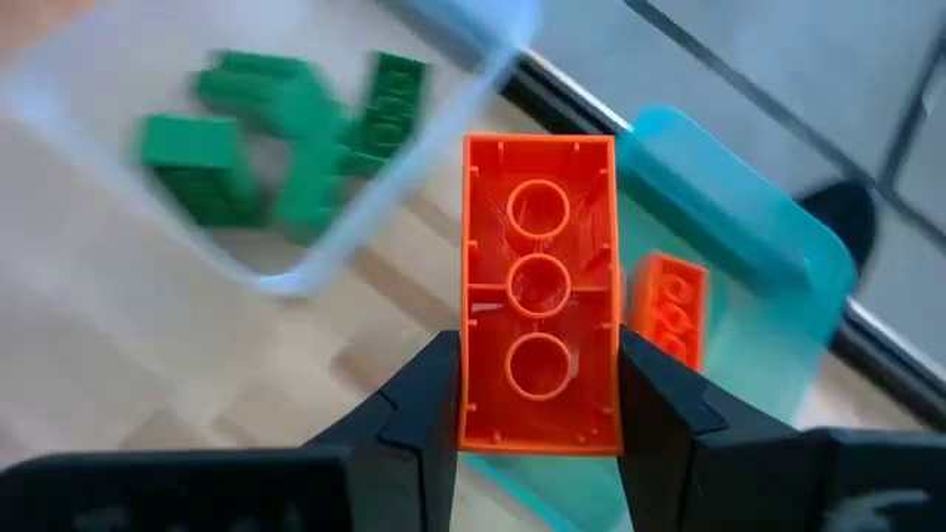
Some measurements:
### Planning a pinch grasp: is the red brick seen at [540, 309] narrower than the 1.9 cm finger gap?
no

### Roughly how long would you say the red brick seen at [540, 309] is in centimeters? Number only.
6.4

